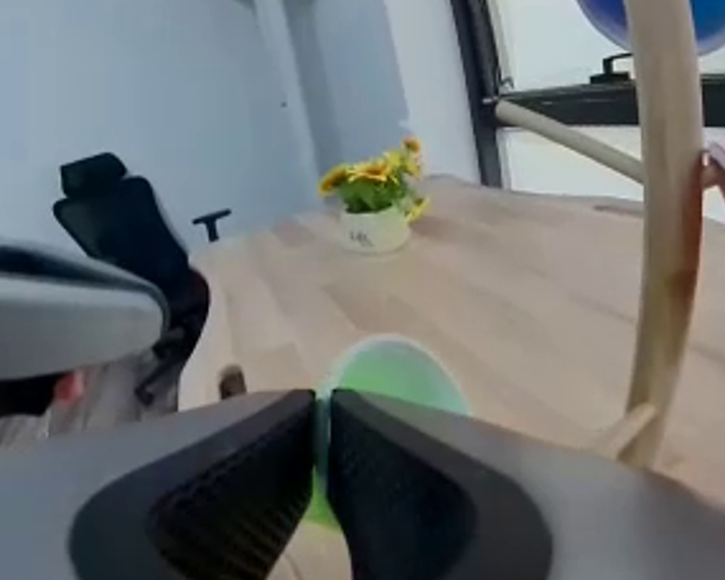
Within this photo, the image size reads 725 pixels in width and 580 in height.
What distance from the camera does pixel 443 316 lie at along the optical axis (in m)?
0.466

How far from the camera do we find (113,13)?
4.490 feet

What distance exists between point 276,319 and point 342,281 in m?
0.129

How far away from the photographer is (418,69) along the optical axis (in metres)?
1.062

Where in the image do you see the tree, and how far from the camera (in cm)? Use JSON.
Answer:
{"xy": [665, 64], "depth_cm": 9.0}

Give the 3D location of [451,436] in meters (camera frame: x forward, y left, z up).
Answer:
(0.085, -0.020, -0.033)

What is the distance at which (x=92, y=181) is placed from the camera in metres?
1.552

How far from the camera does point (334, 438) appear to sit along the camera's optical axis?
11.0cm

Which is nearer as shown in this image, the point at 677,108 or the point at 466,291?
the point at 677,108

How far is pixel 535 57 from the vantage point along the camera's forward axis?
0.988m

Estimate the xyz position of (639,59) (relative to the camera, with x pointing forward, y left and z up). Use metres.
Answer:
(0.096, -0.093, 0.069)

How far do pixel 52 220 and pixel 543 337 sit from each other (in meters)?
2.221

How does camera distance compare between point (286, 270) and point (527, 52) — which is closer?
point (286, 270)

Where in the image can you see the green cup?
[372, 385]

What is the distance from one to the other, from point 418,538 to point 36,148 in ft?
7.511

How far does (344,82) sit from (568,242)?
48.85 inches

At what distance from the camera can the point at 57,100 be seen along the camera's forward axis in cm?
142.4

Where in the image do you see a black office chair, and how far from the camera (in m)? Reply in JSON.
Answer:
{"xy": [125, 220], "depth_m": 1.642}

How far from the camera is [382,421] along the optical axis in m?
0.096

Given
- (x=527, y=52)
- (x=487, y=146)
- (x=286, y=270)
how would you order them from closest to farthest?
(x=286, y=270) → (x=527, y=52) → (x=487, y=146)
